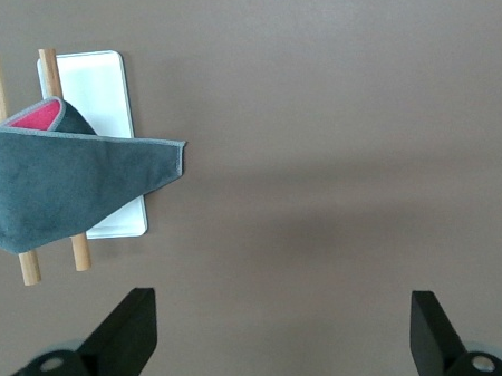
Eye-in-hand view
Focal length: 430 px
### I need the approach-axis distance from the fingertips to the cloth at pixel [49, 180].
I'd say 0.276m.

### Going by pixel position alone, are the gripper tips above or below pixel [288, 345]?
In the picture, the gripper tips are above pixel [288, 345].

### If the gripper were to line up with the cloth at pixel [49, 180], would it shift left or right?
Left.

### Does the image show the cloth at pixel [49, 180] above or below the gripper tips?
In the image, the cloth at pixel [49, 180] is above the gripper tips.

